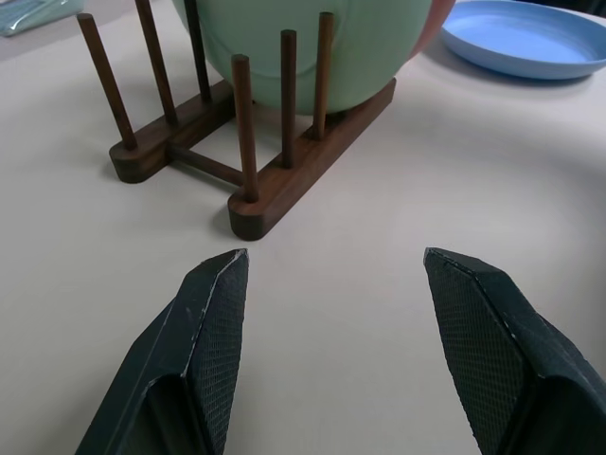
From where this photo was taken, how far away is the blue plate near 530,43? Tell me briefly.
Measured from the camera, the blue plate near 530,43 is 17.5 inches away.

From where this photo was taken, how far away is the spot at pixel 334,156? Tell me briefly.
Measured from the camera, the spot at pixel 334,156 is 10.5 inches away.

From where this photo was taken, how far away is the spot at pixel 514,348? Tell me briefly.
Measured from the camera, the spot at pixel 514,348 is 2.5 inches away.

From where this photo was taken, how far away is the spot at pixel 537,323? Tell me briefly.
Measured from the camera, the spot at pixel 537,323 is 2.6 inches away.

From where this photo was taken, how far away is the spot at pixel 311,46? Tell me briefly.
Measured from the camera, the spot at pixel 311,46 is 8.8 inches away.

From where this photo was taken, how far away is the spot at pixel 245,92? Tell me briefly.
Measured from the camera, the spot at pixel 245,92 is 6.6 inches away.

